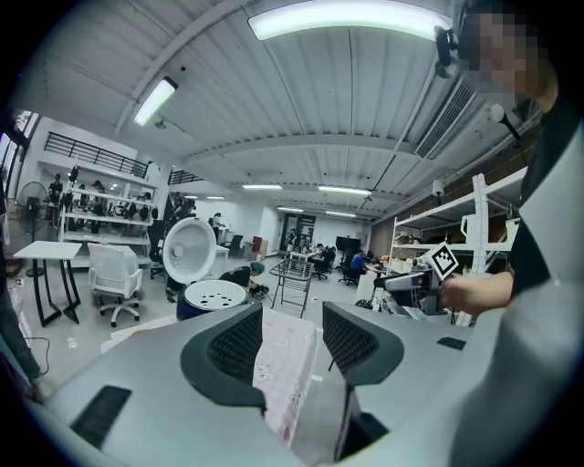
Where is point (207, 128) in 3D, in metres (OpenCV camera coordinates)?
(-1.496, -1.969, 1.891)

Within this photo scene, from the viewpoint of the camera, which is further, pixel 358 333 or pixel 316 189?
pixel 316 189

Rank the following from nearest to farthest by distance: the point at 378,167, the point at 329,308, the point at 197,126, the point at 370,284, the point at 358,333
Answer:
the point at 358,333 → the point at 329,308 → the point at 197,126 → the point at 378,167 → the point at 370,284

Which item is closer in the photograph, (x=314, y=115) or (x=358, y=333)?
(x=358, y=333)

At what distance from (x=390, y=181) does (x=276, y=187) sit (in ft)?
9.458

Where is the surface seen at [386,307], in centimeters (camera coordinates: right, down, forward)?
(154.5, 114.6, 183.6)

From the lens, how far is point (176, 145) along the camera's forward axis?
2357 mm

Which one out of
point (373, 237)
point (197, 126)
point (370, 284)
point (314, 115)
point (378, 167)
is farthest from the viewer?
point (373, 237)

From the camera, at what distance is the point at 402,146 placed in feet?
4.935

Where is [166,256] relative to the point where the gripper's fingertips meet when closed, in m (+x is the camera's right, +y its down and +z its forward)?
(-0.429, 0.013, 0.265)

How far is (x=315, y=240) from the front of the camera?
17.146 ft

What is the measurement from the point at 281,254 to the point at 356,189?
11.553 ft

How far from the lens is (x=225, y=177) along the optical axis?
165.29 inches

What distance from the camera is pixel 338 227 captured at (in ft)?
16.547

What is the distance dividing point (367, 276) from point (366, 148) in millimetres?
2981

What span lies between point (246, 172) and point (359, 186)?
10.705 ft

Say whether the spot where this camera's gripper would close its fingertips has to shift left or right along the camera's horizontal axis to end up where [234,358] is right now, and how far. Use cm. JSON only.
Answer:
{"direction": "left", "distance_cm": 4.0}

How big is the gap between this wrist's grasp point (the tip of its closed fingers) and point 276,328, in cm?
67.6

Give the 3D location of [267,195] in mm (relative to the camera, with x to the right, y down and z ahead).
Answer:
(-836, -1517, 4901)

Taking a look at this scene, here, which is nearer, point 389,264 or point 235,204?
point 389,264

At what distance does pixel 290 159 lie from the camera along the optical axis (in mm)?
2814

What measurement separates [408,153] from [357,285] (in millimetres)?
4132

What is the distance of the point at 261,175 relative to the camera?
12.790ft

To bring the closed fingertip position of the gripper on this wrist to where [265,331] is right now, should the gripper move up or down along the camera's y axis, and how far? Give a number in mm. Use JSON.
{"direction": "down", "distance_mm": 410}

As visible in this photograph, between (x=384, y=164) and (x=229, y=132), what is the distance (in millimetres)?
2987

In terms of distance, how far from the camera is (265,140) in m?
2.153

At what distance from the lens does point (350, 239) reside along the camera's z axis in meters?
4.915
